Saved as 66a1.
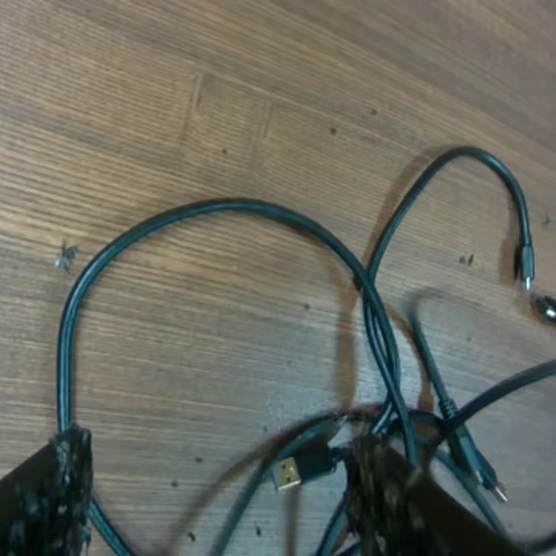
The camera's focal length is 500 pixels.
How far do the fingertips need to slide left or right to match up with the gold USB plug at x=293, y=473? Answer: Right by 1.3 in
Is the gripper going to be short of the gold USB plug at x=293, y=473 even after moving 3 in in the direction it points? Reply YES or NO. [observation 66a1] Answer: YES
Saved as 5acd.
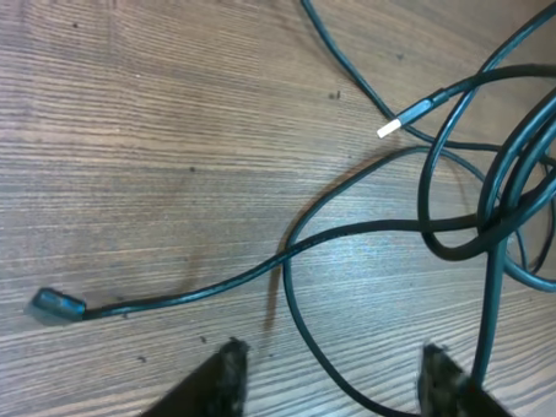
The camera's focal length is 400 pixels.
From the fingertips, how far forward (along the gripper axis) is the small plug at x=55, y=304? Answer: 3.3 in
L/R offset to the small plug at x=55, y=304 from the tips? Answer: Left by 5.4 in
